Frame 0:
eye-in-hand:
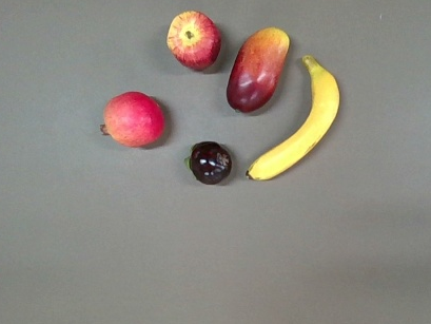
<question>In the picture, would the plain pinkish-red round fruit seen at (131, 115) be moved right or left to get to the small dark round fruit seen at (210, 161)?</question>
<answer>right</answer>
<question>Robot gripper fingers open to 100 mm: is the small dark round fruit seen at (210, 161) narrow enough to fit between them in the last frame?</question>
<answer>yes</answer>
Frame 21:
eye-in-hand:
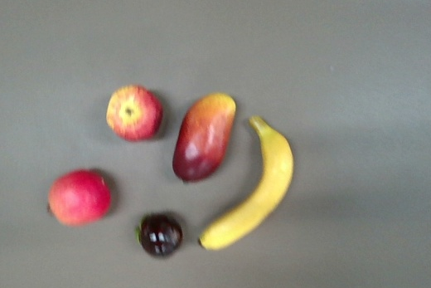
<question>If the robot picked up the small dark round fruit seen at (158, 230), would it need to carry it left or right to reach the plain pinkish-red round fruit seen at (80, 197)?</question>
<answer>left</answer>
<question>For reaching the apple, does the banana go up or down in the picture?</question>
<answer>up</answer>
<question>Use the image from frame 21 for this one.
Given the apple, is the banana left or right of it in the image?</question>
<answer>right</answer>
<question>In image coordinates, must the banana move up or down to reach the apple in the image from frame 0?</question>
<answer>up</answer>
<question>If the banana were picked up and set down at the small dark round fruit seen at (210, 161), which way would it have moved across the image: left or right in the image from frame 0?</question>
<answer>left</answer>
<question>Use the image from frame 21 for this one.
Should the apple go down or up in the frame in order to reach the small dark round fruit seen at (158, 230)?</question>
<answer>down</answer>
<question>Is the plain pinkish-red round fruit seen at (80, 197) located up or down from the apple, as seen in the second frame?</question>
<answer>down</answer>
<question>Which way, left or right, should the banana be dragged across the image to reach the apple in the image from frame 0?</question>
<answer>left</answer>
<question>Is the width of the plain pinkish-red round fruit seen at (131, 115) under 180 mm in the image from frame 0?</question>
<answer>yes</answer>
